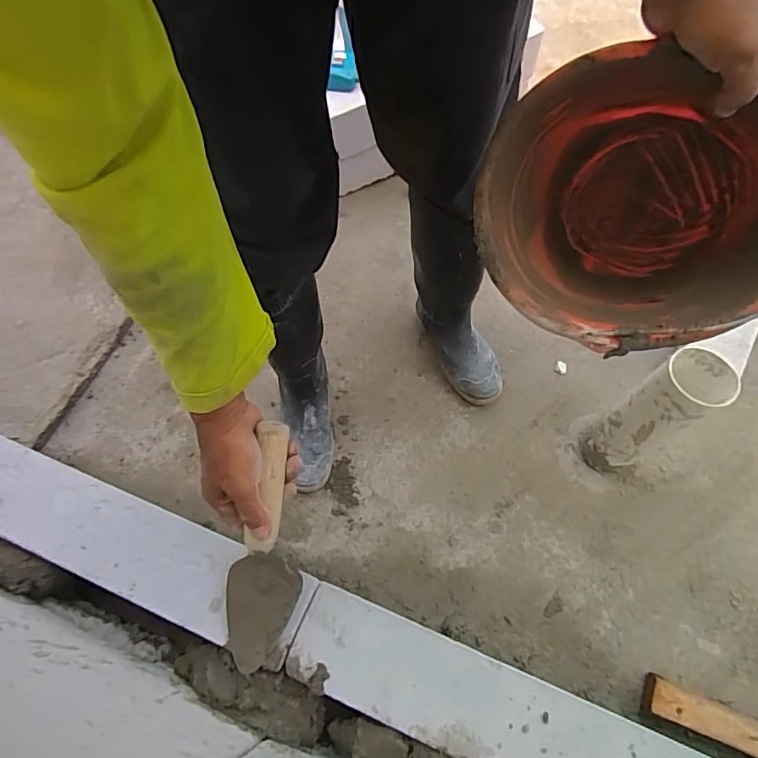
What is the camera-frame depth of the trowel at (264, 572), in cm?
49.2
